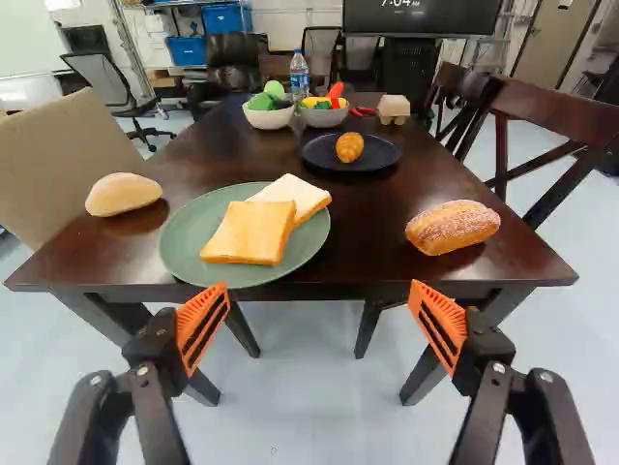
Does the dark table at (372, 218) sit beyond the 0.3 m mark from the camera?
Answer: Yes
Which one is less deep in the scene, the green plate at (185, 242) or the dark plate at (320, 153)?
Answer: The green plate
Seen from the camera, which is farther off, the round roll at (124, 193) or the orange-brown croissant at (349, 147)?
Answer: The orange-brown croissant
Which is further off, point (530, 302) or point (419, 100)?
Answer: Point (419, 100)
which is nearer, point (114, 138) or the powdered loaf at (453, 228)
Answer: The powdered loaf at (453, 228)
